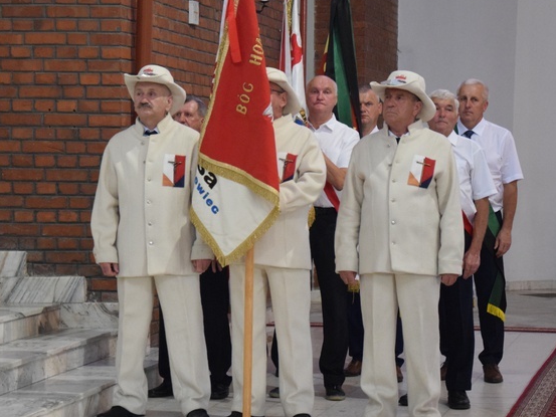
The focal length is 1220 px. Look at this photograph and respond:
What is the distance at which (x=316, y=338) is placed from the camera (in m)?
8.50

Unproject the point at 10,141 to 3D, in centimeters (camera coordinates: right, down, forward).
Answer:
(-152, -38, 692)

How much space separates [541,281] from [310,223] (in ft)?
22.6

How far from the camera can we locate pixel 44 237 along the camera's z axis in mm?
6937

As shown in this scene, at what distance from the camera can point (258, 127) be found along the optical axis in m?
5.43

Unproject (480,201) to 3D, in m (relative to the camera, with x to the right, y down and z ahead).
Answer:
(1.05, -0.04, 6.32)

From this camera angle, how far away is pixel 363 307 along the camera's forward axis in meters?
5.50

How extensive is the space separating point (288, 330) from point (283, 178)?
694 millimetres

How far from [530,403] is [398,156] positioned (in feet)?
5.19

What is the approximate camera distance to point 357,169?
5.54 m

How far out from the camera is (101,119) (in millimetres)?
6841

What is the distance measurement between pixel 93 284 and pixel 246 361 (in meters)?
1.71

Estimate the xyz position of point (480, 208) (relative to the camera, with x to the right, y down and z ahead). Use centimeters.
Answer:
(105, 0, 631)

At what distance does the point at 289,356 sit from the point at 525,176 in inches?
290

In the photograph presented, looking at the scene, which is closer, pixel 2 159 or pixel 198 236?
pixel 198 236

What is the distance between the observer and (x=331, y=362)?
6.33 metres

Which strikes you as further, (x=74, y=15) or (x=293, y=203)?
(x=74, y=15)

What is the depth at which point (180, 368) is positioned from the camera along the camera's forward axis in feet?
18.6

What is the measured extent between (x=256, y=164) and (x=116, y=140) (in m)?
0.73

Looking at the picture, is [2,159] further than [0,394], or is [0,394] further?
[2,159]

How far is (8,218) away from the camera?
695cm
